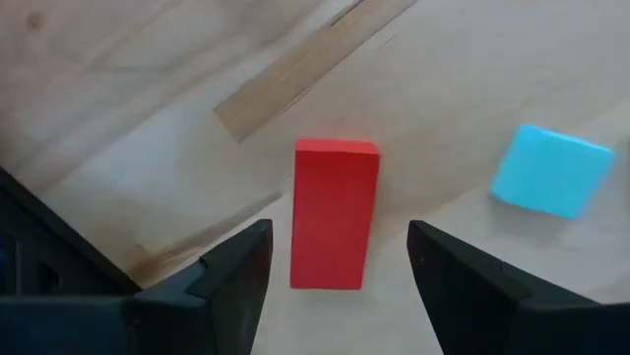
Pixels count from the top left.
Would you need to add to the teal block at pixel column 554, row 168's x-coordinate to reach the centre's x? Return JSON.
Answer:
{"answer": "no"}
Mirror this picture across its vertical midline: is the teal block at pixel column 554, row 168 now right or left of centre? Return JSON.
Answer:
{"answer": "left"}
